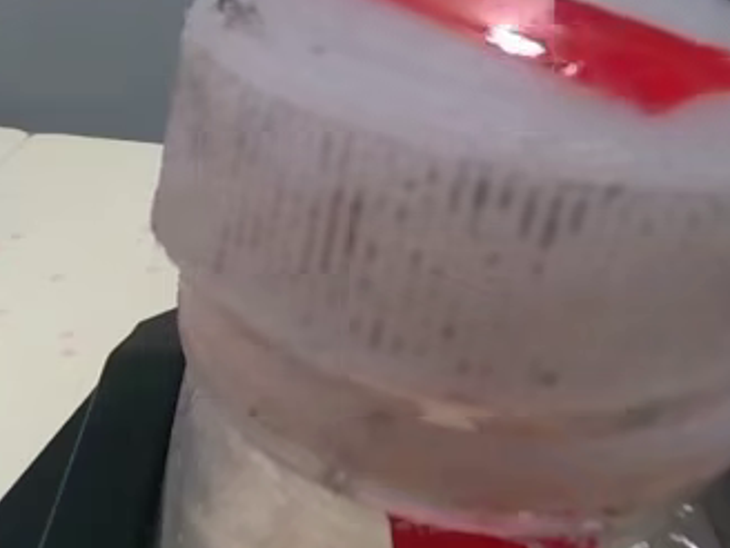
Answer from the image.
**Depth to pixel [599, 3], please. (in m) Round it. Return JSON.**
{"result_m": 0.06}

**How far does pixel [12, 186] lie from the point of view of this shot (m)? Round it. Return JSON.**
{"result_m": 0.52}

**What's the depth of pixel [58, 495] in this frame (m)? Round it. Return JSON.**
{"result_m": 0.07}

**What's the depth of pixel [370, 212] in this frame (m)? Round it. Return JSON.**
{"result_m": 0.05}

